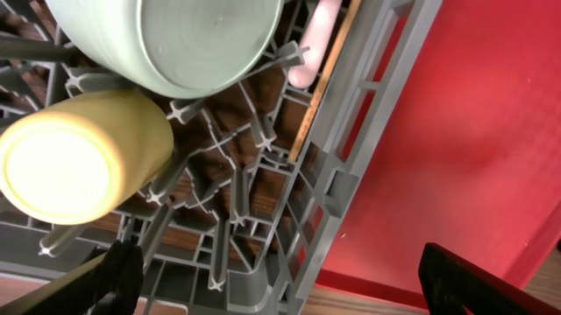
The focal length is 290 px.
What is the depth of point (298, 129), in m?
0.255
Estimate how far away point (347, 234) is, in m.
0.302
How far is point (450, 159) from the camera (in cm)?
29.1
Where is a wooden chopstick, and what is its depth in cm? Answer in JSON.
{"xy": [323, 87], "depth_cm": 22.9}
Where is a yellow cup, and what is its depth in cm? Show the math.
Pixel: (75, 157)
Edge pixels: (61, 102), (108, 212)
Apparent size = √((108 − 61)² + (212 − 102)²) = 120 px
Real size ≈ 5.7 cm
Depth = focal length × real size / apparent size = 290 × 5.7 / 120 = 13.8 cm
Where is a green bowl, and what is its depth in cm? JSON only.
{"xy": [166, 39], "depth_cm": 12.3}
